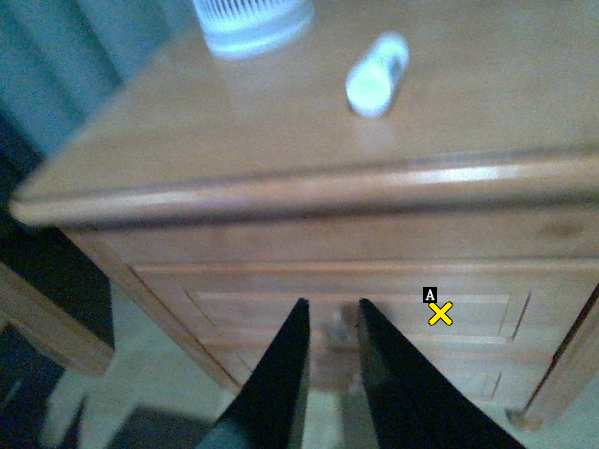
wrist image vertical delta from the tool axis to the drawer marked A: down by 138 mm
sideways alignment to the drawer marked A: right by 104 mm
